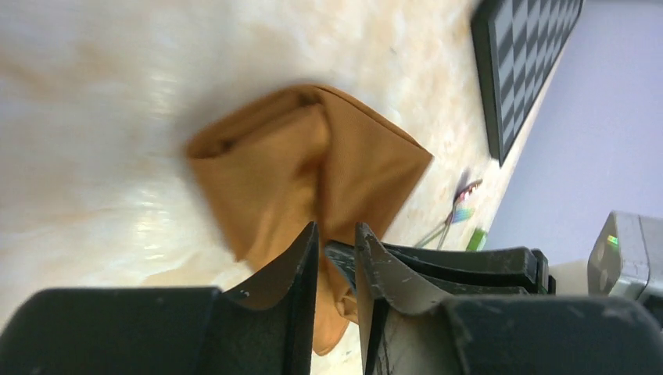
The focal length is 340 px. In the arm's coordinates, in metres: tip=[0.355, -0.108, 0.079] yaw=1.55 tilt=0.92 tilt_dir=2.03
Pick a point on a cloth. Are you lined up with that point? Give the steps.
Cloth: pixel (305, 159)
Going straight down, the gripper lands at: (267, 195)
Gap right in the picture ≈ 0.027 m
Gap up in the picture ≈ 0.013 m
Picture right, in the arm's axes = (cos(yaw), sin(yaw)) = (cos(1.55), sin(1.55)) = (0.021, 1.000)
Picture up, in the arm's axes = (-sin(yaw), cos(yaw)) = (-1.000, 0.021)
Move = gap right × picture right + gap up × picture up = 0.027 × (0.021, 1.000) + 0.013 × (-1.000, 0.021) = (-0.012, 0.027) m
Goal = tip + move = (0.355, -0.108) + (-0.012, 0.027) = (0.343, -0.081) m
Distance to move = √((-0.012)² + 0.027²) = 0.030 m
Lined up (within 0.02 m)? 0.030 ≥ 0.02, so no
